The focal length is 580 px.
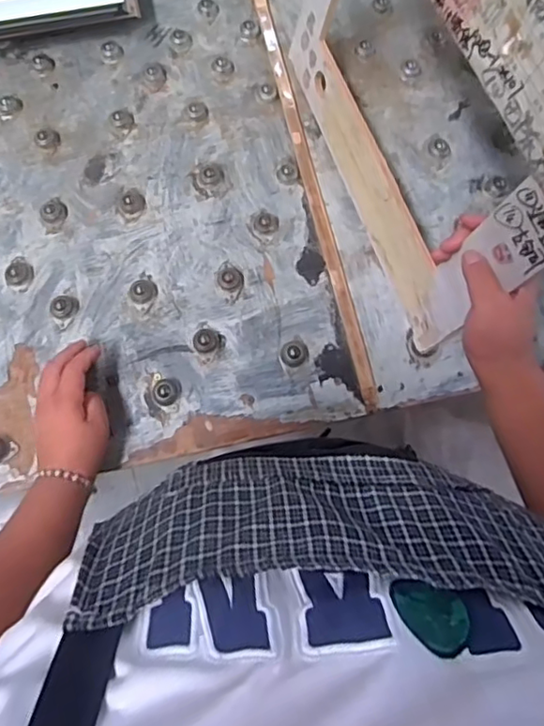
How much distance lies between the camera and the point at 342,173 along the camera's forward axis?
0.685 metres

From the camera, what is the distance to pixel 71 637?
0.914 feet

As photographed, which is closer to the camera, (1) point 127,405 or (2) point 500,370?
(2) point 500,370

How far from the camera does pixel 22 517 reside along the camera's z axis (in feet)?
1.771

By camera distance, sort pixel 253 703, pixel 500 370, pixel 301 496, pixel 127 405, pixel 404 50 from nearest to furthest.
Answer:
1. pixel 253 703
2. pixel 301 496
3. pixel 500 370
4. pixel 127 405
5. pixel 404 50

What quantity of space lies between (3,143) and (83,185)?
4.96 inches

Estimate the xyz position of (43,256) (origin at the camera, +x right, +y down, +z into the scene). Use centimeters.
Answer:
(-27.7, -13.1, 66.9)

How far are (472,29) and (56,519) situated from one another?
543 mm

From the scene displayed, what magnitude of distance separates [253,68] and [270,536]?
63.2 cm

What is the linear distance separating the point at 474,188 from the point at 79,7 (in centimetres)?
56.4

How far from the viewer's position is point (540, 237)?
0.424 m

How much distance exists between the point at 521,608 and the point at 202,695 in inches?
5.74

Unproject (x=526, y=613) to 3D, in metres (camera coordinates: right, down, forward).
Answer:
(0.112, 0.105, 0.294)

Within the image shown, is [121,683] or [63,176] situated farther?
[63,176]

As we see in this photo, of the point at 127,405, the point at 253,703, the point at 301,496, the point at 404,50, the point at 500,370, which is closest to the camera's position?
the point at 253,703

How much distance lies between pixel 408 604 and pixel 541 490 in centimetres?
24.3

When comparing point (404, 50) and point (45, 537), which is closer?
point (45, 537)

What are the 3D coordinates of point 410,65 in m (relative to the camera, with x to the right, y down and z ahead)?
(0.190, -0.408, 0.727)

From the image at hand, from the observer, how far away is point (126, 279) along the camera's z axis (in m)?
0.669

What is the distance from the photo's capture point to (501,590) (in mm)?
304

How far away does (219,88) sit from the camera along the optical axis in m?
0.714

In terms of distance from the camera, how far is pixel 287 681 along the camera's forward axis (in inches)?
10.14

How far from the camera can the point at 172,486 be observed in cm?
36.2
